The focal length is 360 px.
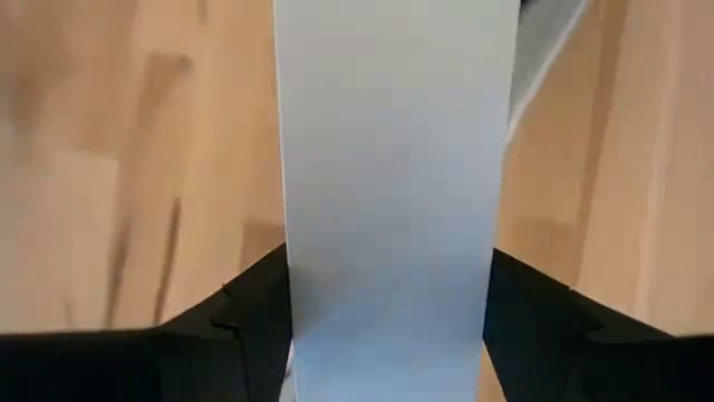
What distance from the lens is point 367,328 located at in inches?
3.62

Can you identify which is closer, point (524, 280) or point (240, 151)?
point (524, 280)

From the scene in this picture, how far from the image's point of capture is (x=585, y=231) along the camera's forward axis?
23.7cm

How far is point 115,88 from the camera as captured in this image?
0.236m

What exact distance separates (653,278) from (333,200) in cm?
25.8

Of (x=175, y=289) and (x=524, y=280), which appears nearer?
(x=524, y=280)

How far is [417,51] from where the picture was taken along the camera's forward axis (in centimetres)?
8.1

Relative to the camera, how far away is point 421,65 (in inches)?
3.20

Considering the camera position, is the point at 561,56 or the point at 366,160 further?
the point at 561,56

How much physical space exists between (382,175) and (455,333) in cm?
4.4

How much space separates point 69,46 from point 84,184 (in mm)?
91

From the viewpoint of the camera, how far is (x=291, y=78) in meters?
0.081

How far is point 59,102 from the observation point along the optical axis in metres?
0.236

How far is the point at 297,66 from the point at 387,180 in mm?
33

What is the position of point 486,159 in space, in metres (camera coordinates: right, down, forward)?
(0.031, -0.010, 0.085)

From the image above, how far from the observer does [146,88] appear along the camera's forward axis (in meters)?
0.236

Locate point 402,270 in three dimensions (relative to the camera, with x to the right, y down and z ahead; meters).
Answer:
(0.012, 0.017, 0.090)

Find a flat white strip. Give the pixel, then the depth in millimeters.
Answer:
(389, 168), 86 millimeters
